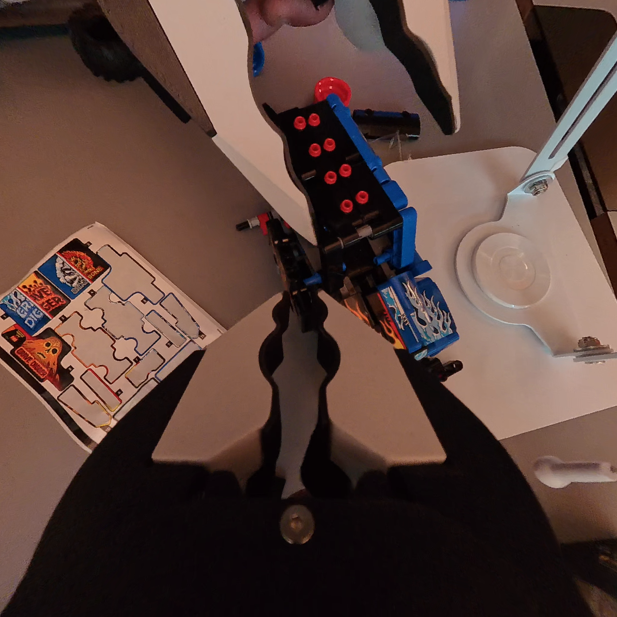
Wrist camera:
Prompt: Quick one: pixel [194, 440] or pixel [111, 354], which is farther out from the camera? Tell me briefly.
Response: The farther one is pixel [111, 354].

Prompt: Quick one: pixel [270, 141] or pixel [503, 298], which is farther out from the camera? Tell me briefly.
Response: The farther one is pixel [503, 298].

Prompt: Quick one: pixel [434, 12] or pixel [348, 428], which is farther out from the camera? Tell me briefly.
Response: The farther one is pixel [434, 12].

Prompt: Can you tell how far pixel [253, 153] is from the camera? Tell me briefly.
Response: 4.7 inches or so.

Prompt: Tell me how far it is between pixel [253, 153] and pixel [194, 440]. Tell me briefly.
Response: I'd say 4.2 inches.

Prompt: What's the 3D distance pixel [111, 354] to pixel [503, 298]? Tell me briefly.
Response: The distance is about 11.0 inches.

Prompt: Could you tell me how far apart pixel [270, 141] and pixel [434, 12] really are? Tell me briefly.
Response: roughly 2.9 inches

